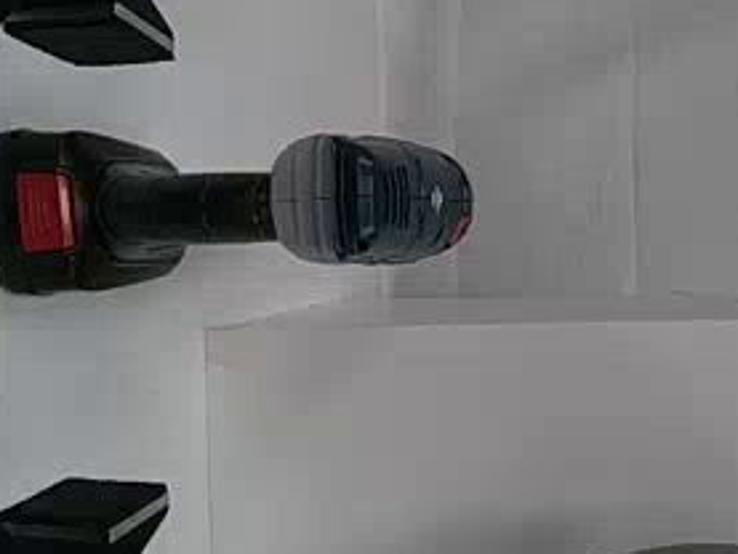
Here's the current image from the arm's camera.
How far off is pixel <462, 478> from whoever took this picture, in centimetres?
34.6 centimeters
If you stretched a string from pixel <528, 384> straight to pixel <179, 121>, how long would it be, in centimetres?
26.6 centimeters
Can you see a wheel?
No
